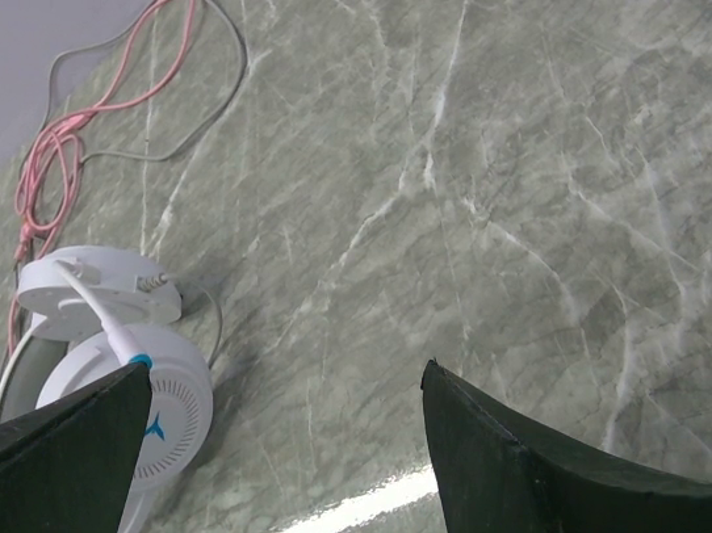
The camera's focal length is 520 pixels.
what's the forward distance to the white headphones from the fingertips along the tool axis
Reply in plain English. For the fingertips to be even with the white headphones, the arm must advance 10 centimetres.
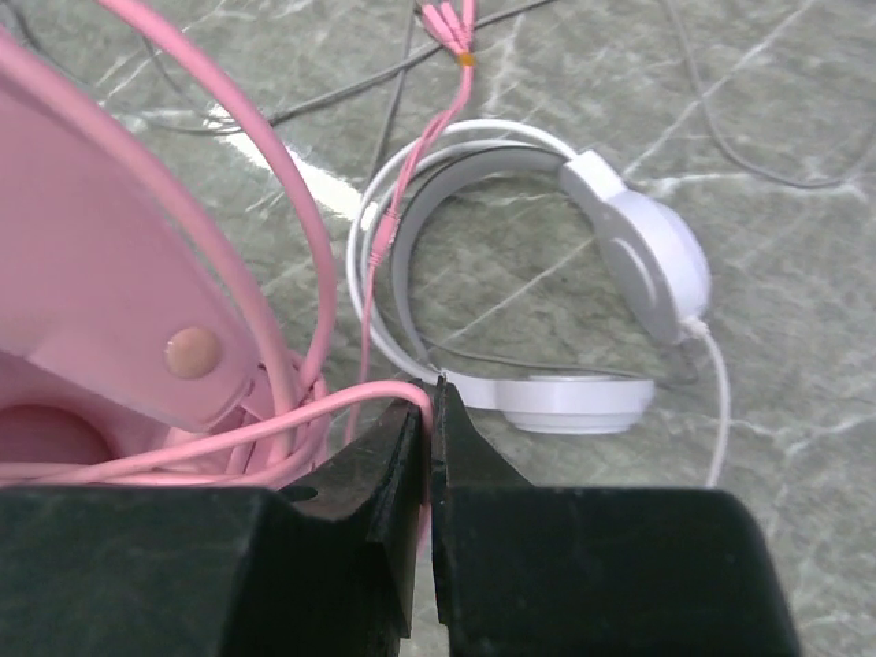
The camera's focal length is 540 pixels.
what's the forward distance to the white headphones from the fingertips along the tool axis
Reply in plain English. For the fingertips to be even with the white headphones, the arm must advance 14 centimetres.
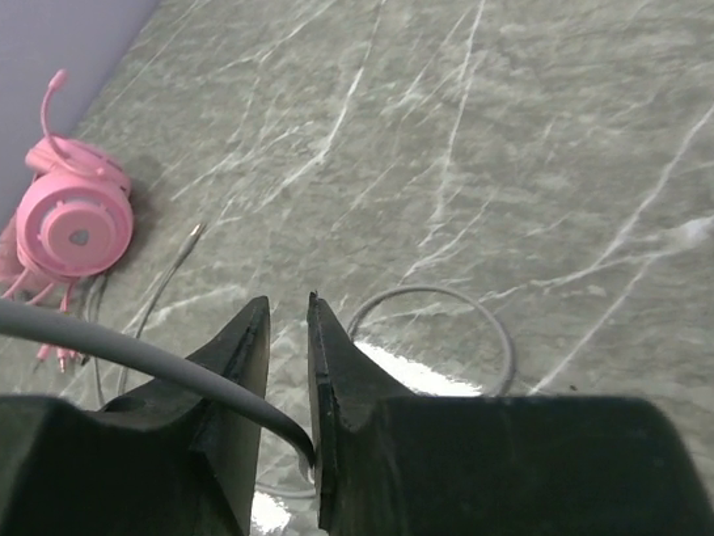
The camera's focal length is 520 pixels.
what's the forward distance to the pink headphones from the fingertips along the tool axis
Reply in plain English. For the fingertips to be even with the pink headphones, the arm must advance 23 centimetres.
